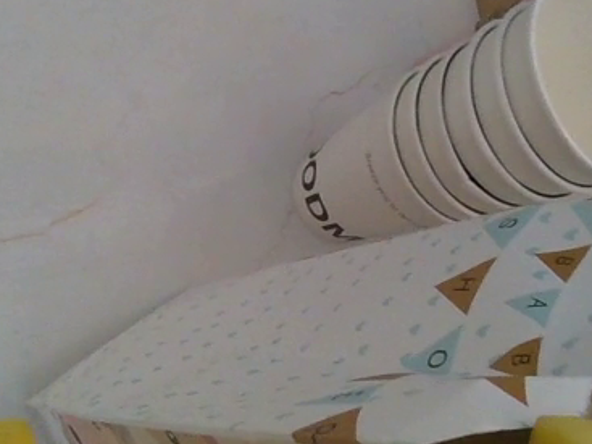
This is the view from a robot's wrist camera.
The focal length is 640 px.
Depth-wise, of the spot at pixel x=497, y=46 and the spot at pixel x=249, y=86, the nearer is the spot at pixel x=497, y=46.
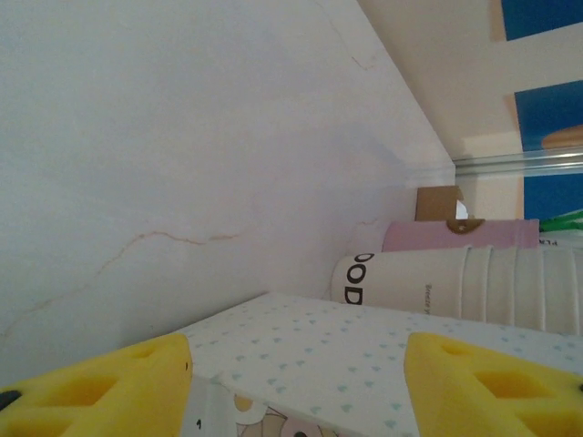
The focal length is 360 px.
Depth-wise, of the spot at pixel x=120, y=90 and the spot at pixel x=360, y=22, the nearer is the spot at pixel x=120, y=90.
